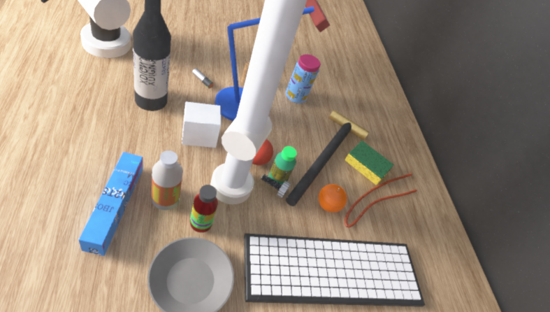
1. Which has more distance from the camera: the box at <111, 205> or the point at <394, 189>?
point at <394, 189>
2. What's the z-distance of the point at <401, 239> from the camera in inches? Digits only.
33.9
3. Is it the case that the bottle at <204, 209> lies farther from the camera than the point at <95, 45>?
nope
4. Is it the case that the point at <284, 123> is closer to the camera than the keyboard at <328, 271>?
nope
